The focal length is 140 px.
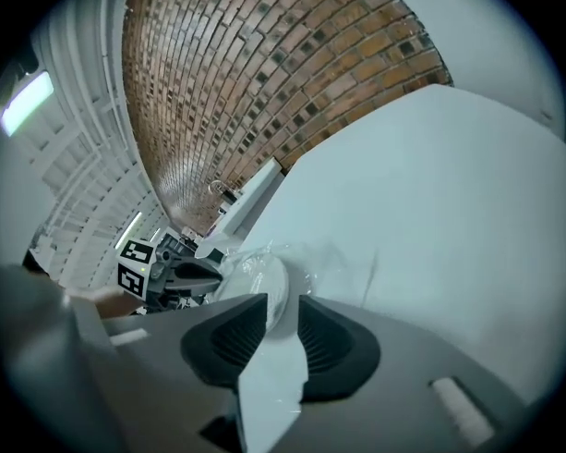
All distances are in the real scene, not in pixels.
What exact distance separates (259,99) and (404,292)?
76.0 cm

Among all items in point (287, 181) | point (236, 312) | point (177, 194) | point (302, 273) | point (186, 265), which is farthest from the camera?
point (177, 194)

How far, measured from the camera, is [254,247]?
310 millimetres

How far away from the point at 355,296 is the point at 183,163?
1.66 metres

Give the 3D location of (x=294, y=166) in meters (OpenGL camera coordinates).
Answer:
(0.046, 0.249, -0.552)

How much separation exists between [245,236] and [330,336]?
56.4cm

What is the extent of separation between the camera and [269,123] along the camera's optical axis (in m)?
0.57

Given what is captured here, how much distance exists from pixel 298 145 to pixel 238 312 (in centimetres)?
71.1

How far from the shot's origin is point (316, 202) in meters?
0.24

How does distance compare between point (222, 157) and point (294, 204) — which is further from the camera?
point (222, 157)

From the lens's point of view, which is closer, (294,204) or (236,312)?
(236,312)

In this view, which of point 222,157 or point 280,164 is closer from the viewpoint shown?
point 280,164

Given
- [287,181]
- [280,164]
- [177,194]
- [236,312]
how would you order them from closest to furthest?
[236,312] < [287,181] < [280,164] < [177,194]

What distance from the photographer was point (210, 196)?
1518 mm

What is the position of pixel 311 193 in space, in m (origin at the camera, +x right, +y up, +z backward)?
(0.059, 0.068, -0.278)

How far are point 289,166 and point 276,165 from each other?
0.07 metres

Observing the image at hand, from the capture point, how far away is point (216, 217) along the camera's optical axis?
6.729 ft

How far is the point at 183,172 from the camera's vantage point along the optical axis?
4.301 feet

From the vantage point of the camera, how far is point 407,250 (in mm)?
88

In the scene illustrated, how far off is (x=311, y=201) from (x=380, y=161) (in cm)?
13.7

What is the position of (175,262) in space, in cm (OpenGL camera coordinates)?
(-21.8, -7.3, -23.8)

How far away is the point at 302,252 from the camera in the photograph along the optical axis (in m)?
0.18

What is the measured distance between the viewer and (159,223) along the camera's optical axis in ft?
13.03
